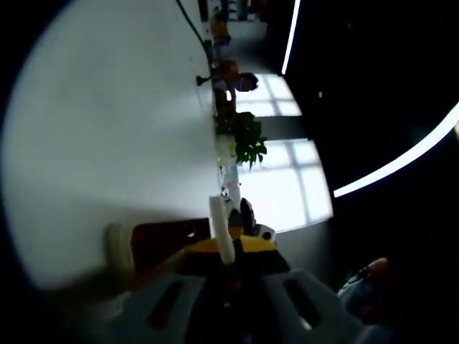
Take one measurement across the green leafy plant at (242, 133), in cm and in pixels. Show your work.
Physical span ≈ 40.9 cm
Endpoints: (230, 116), (261, 161)
Span in pixels = √((261 - 230)² + (161 - 116)²) = 55 px
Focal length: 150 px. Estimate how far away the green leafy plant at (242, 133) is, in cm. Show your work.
Depth = focal length · physical span / span in pixels = 150 · 40.9 / 55 = 111.5 cm
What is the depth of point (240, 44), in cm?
341.7
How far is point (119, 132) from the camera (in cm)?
8.5
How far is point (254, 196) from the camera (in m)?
2.570
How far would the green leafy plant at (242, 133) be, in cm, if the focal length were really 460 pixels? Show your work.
Depth = focal length · physical span / span in pixels = 460 · 40.9 / 55 = 342.1 cm
